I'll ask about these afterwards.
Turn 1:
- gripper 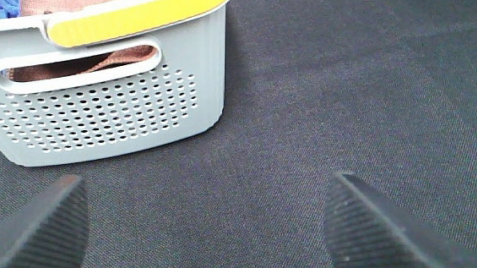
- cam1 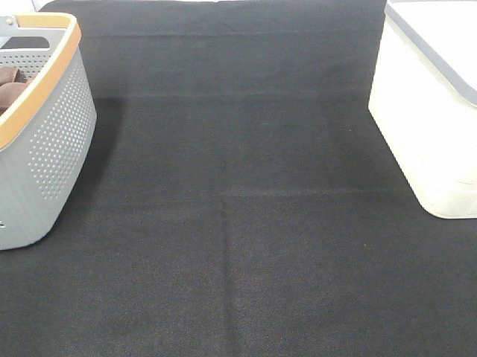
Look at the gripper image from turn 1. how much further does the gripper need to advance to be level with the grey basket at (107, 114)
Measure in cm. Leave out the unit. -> 23.7
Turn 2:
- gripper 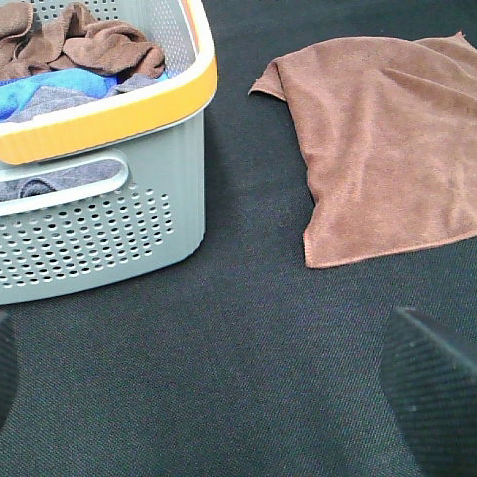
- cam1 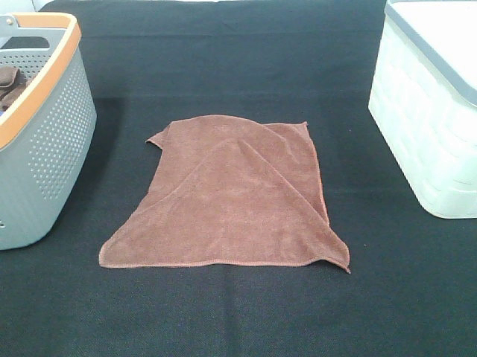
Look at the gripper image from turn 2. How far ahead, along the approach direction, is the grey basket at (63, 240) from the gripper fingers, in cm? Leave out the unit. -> 23.1
